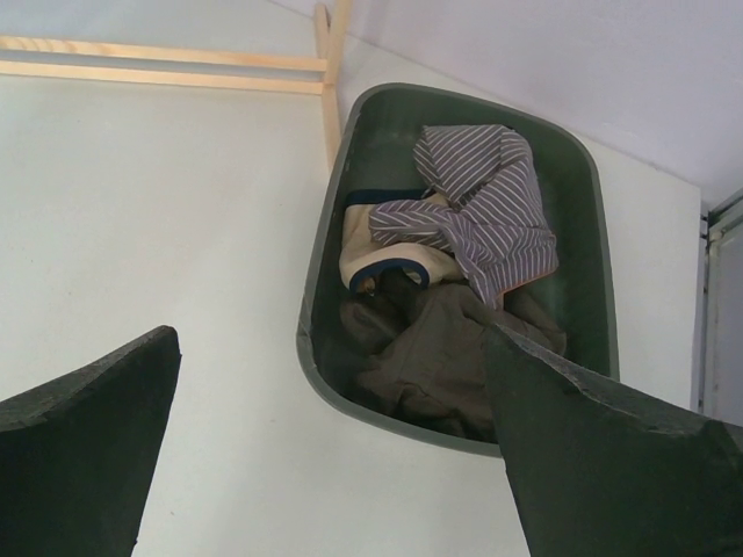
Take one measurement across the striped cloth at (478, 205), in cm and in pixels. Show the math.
True span ≈ 14.6 cm
Endpoints: (419, 171), (554, 248)
Apparent span = √((554 - 419)² + (248 - 171)²) = 155 px
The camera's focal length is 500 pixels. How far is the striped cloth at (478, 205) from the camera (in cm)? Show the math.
Distance = focal length × true span / apparent span = 500 × 14.6 / 155 = 47.1 cm
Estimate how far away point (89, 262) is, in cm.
42.6
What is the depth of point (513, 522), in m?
0.377
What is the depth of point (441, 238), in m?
0.393
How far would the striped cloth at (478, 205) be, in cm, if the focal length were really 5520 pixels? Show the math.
Distance = focal length × true span / apparent span = 5520 × 14.6 / 155 = 519.9 cm
